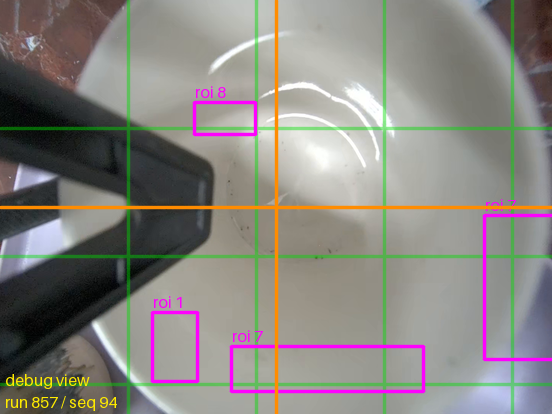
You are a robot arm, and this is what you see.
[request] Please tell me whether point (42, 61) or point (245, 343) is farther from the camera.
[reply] point (42, 61)
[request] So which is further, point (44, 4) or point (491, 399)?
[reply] point (44, 4)
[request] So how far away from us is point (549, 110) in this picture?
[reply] 132 mm
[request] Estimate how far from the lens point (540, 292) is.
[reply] 126 mm
